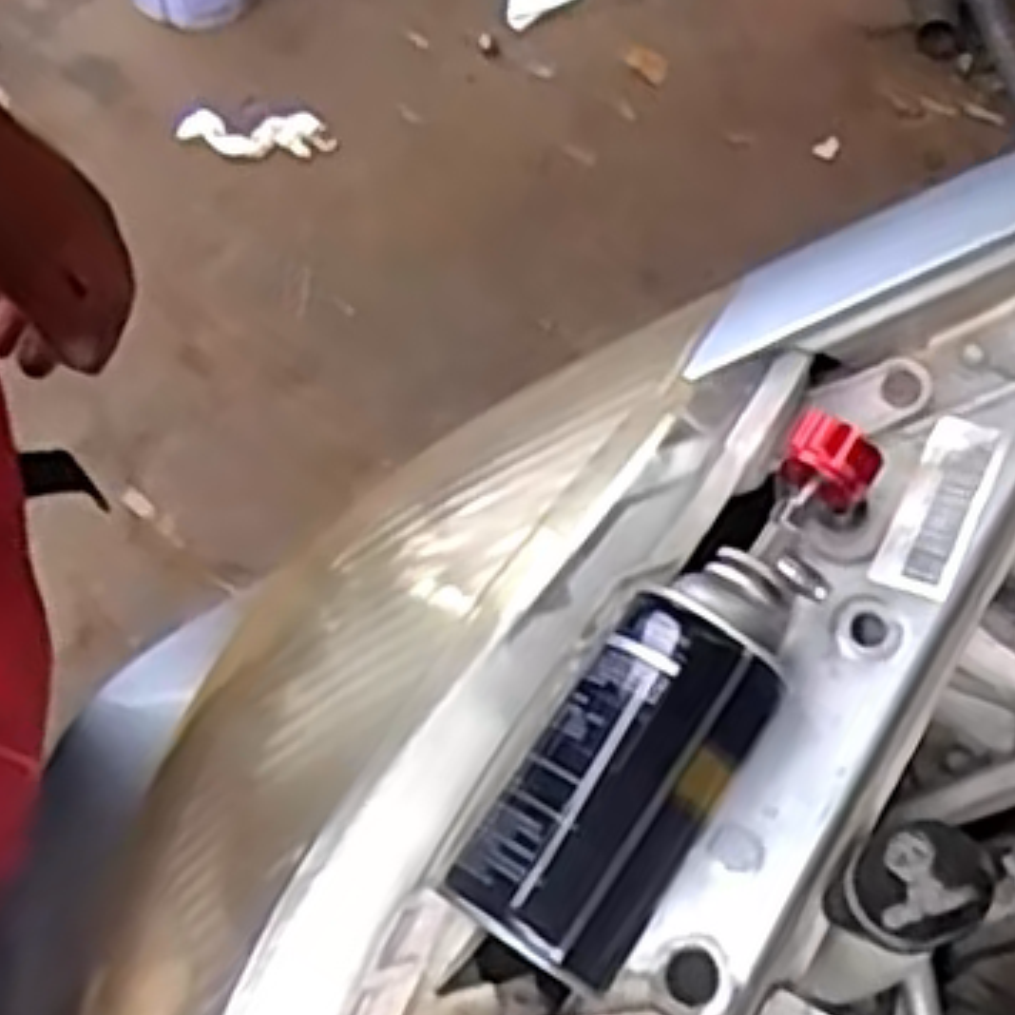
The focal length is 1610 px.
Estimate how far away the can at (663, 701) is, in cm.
54.8
